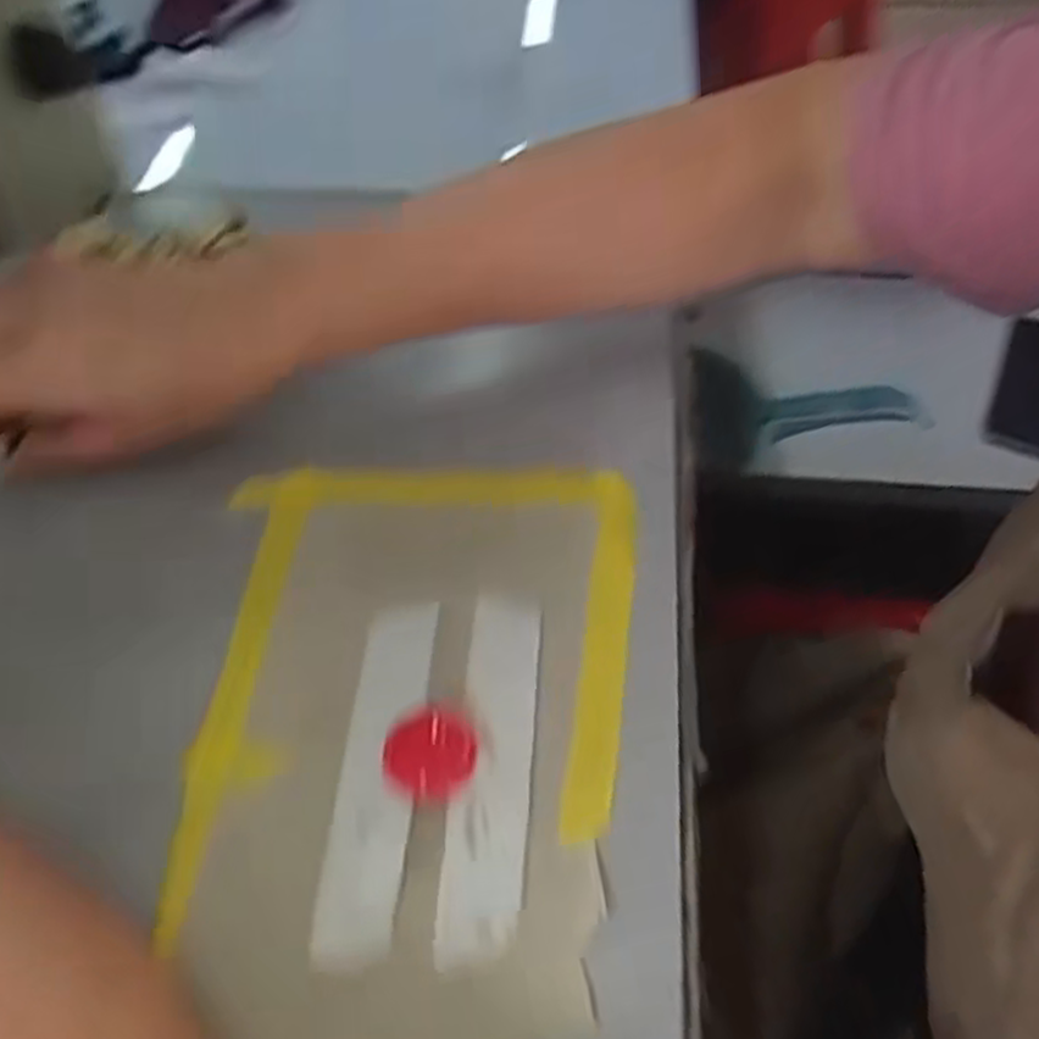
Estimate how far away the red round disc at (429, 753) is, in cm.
29.3
